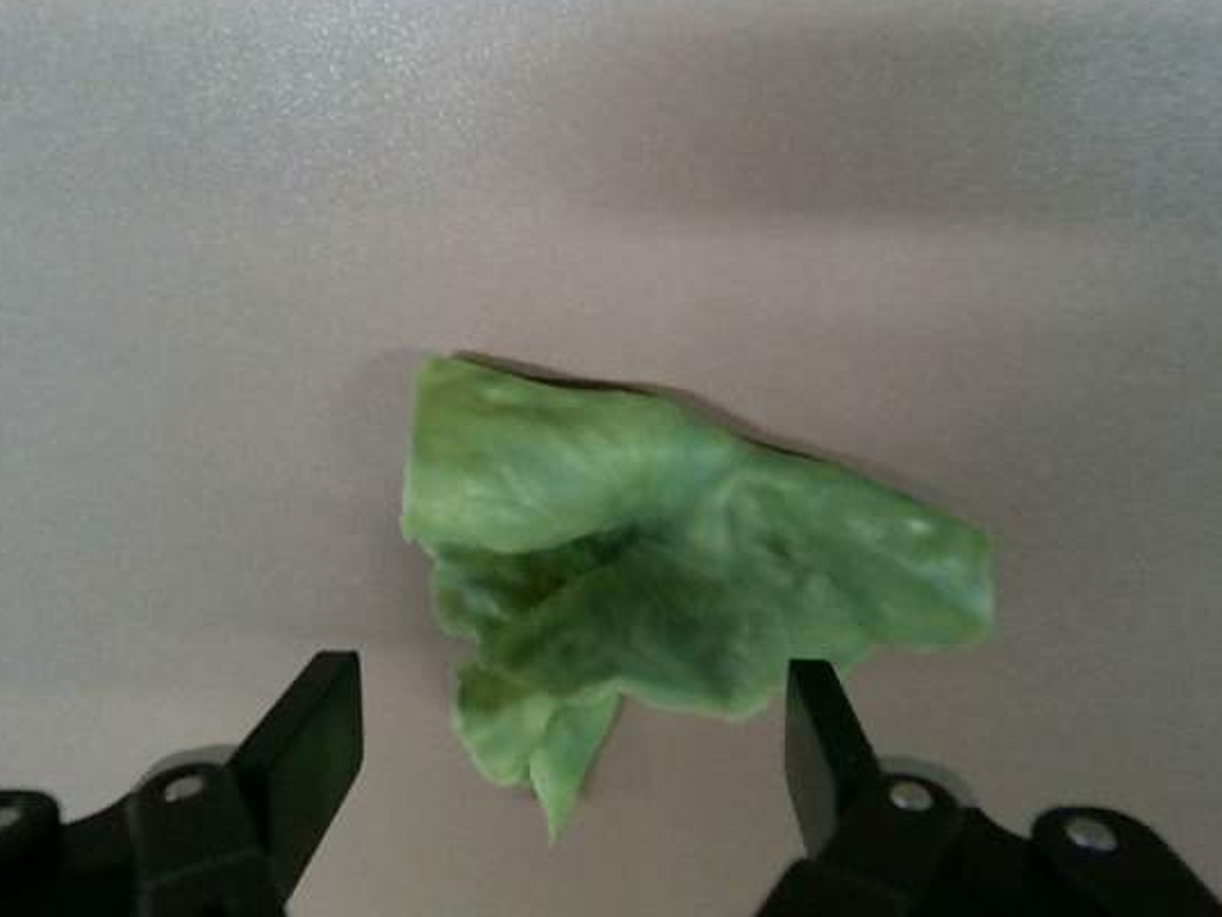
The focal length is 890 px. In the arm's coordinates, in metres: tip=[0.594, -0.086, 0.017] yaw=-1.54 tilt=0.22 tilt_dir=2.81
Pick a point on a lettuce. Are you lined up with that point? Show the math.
Lettuce: pixel (667, 576)
Spot straight below the gripper: (577, 694)
Error right in the picture ~ 0.018 m
Error up in the picture ~ 0.021 m
Picture right, in the arm's axes = (cos(yaw), sin(yaw)) = (cos(-1.54), sin(-1.54)) = (0.031, -1.000)
Picture up, in the arm's axes = (-sin(yaw), cos(yaw)) = (1.000, 0.031)
Move = error right * picture right + error up * picture up = 0.018 * (0.031, -1.000) + 0.021 * (1.000, 0.031) = (0.022, -0.017) m
Goal = tip + move = (0.594, -0.086) + (0.022, -0.017) = (0.616, -0.103) m
Length of the move = sqrt(0.022**2 + (-0.017)**2) = 0.028 m
Lined up (within 0.02 m)? 0.028 >= 0.02, so no
